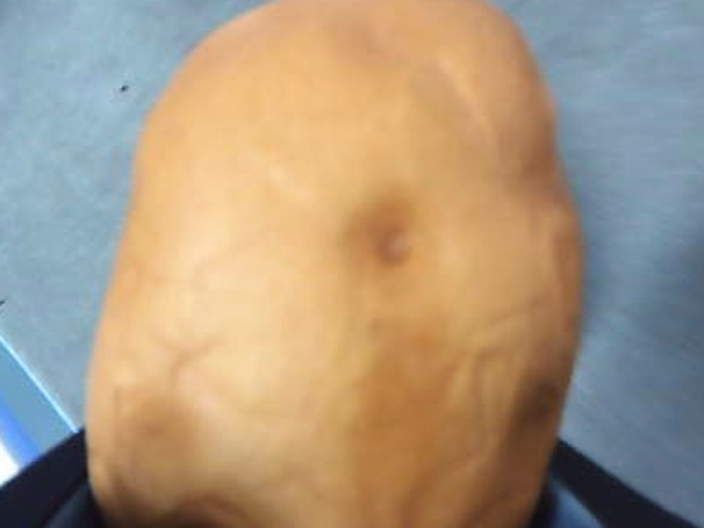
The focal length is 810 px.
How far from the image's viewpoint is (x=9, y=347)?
0.339 meters

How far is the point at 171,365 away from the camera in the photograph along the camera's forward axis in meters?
0.079

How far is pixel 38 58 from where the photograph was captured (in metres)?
0.371

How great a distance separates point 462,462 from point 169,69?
307 millimetres

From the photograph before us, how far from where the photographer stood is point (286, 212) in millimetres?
77

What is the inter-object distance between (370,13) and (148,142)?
0.028m

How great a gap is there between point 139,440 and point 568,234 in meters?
0.050

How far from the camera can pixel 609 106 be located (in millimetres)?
306

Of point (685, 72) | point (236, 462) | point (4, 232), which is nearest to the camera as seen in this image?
point (236, 462)

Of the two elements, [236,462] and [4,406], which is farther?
[4,406]

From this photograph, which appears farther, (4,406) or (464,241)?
(4,406)

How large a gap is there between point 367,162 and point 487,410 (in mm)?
27

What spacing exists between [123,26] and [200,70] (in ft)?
0.997

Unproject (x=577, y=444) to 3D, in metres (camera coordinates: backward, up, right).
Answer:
(-0.280, -0.062, 0.077)

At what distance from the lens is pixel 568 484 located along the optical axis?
0.331ft

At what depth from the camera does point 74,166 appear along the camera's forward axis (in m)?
0.353

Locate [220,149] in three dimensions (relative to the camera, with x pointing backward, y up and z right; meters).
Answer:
(-0.080, 0.011, -0.013)

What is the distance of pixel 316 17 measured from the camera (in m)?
0.087

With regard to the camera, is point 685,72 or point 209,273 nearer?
point 209,273

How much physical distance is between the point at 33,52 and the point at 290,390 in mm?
348

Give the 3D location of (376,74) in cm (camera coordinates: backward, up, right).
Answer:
(-8.2, 1.9, 0.2)

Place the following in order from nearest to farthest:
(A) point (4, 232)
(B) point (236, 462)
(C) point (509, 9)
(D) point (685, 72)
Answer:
(B) point (236, 462) → (D) point (685, 72) → (C) point (509, 9) → (A) point (4, 232)

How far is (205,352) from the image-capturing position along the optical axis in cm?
7.7
